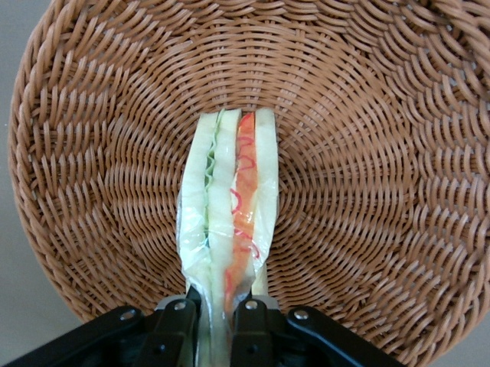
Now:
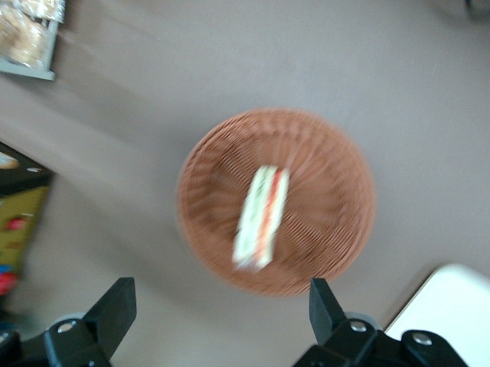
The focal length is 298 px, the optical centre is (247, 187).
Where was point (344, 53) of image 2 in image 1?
out of view
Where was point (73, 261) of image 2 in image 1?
out of view
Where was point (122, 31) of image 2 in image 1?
out of view
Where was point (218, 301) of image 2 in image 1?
out of view
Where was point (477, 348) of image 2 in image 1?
out of view
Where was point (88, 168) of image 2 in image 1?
out of view
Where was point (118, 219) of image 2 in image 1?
out of view
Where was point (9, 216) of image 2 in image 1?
out of view
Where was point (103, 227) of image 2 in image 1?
out of view
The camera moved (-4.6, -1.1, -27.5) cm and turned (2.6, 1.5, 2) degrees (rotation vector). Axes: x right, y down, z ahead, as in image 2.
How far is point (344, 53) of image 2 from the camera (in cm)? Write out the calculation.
In image 1: out of view, so can't triangulate
Estimated depth ≈ 43.3 cm
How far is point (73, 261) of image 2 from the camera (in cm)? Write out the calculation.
In image 1: out of view, so can't triangulate
Estimated depth ≈ 56.6 cm
